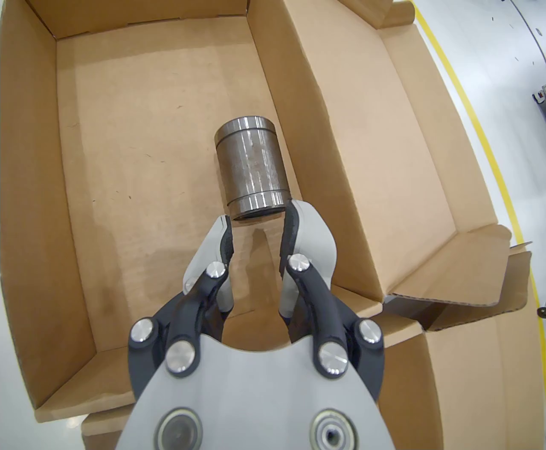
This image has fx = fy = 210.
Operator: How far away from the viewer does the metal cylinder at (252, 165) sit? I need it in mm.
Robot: 138 millimetres
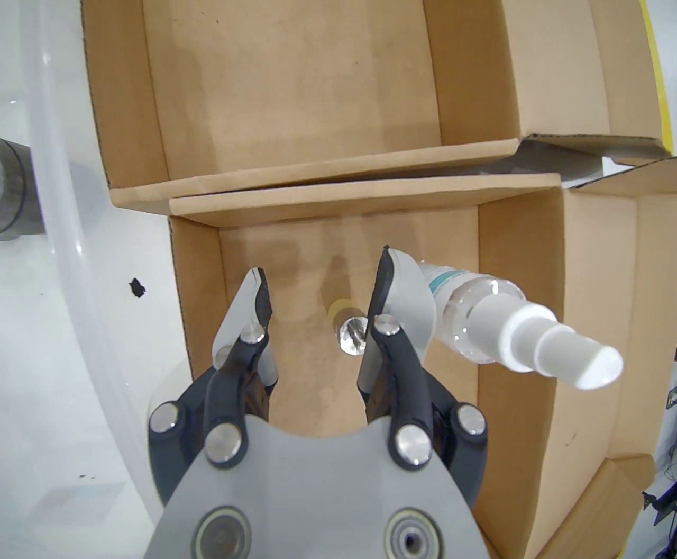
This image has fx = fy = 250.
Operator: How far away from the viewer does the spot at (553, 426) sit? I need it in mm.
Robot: 157 millimetres
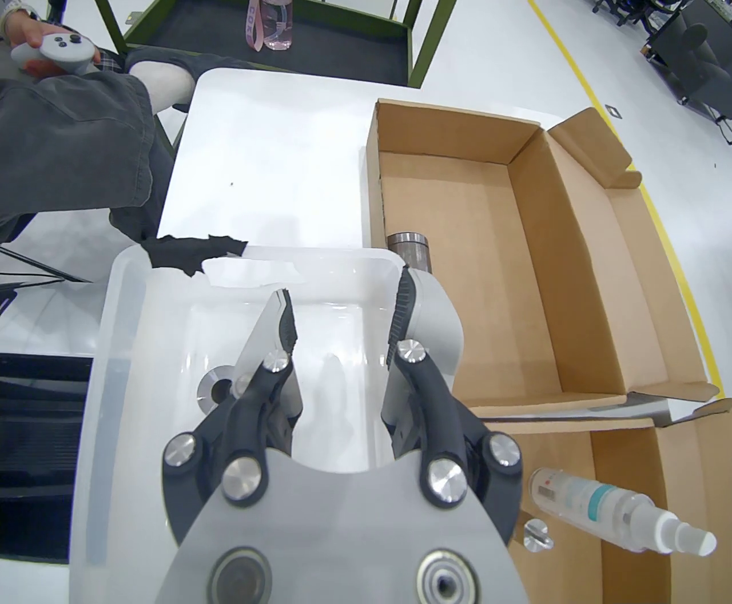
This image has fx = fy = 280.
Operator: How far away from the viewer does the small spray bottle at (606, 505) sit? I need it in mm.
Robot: 174 millimetres
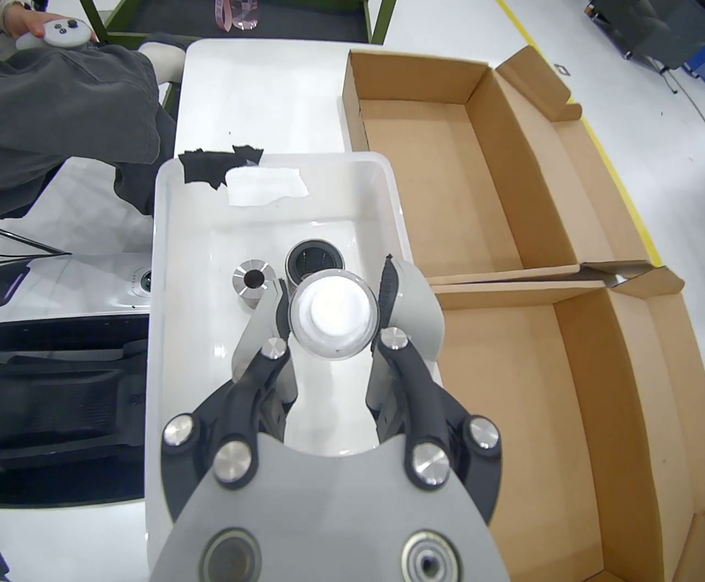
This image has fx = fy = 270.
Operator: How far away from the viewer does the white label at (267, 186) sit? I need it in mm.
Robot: 244 millimetres
